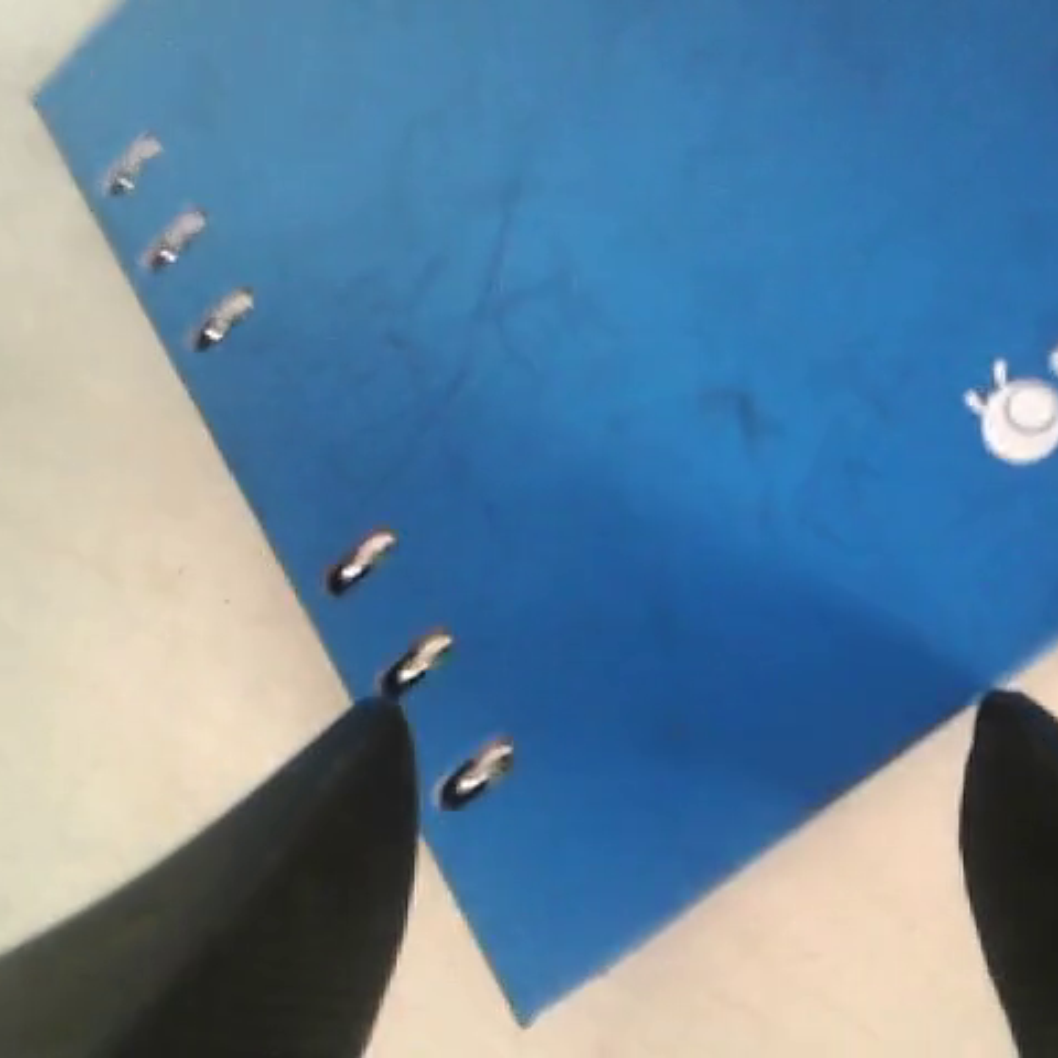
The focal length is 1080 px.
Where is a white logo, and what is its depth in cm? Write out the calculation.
Location: (1019, 417)
Edge pixels: (985, 447), (1049, 383)
Size in the image = √((1049 - 985)² + (447 - 383)²) = 91 px
True size ≈ 1.0 cm
Depth = focal length · true size / size in the image = 1080 · 1.0 / 91 = 11.9 cm
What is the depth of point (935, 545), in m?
0.133
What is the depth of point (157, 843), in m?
0.217
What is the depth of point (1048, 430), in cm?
12.9
